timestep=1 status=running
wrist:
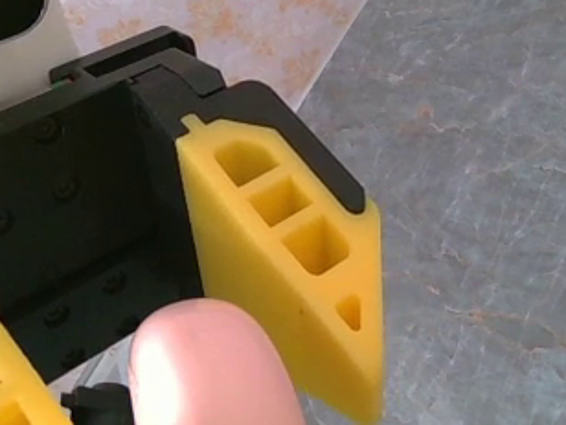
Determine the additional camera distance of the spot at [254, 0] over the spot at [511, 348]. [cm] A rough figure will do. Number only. 32
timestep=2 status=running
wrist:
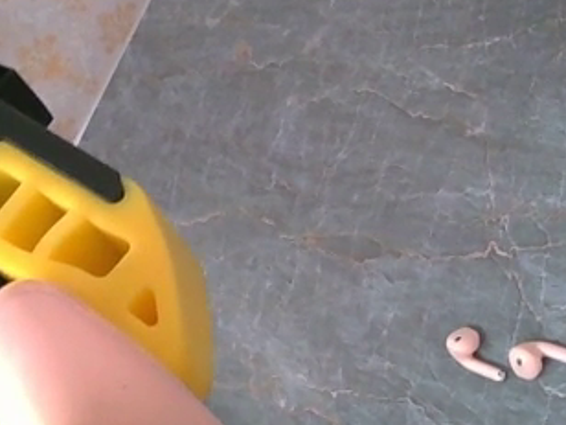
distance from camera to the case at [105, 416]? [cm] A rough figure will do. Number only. 10
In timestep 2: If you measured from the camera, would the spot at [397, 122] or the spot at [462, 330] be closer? spot at [462, 330]
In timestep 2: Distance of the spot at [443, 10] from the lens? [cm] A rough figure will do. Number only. 43
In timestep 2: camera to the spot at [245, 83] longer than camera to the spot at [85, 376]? Yep.
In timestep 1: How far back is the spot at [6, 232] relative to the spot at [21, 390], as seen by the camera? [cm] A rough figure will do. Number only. 4
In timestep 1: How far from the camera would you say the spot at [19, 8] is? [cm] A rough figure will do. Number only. 12
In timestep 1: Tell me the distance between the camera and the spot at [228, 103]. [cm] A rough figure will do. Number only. 15
